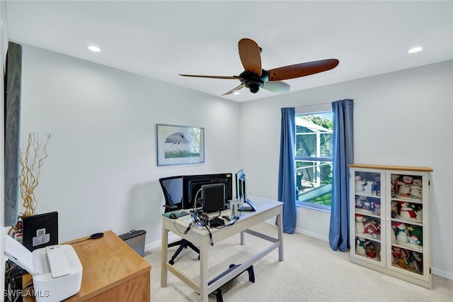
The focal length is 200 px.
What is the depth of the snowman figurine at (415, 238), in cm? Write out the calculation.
Edge pixels: (417, 226), (417, 247)
Real size ≈ 25.1 cm
Size in the image = 247 − 226 = 21 px
Depth = focal length × real size ÷ size in the image = 200 × 25.1 ÷ 21 = 239.0 cm
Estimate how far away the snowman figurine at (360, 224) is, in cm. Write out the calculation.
Edge pixels: (360, 214), (360, 233)
Real size ≈ 25.6 cm
Size in the image = 233 − 214 = 19 px
Depth = focal length × real size ÷ size in the image = 200 × 25.6 ÷ 19 = 269.5 cm
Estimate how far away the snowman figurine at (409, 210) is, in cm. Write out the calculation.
Edge pixels: (408, 202), (408, 219)
Real size ≈ 20.2 cm
Size in the image = 219 − 202 = 17 px
Depth = focal length × real size ÷ size in the image = 200 × 20.2 ÷ 17 = 237.6 cm
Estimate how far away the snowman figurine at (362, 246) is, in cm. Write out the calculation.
Edge pixels: (361, 238), (361, 256)
Real size ≈ 23.2 cm
Size in the image = 256 − 238 = 18 px
Depth = focal length × real size ÷ size in the image = 200 × 23.2 ÷ 18 = 257.8 cm
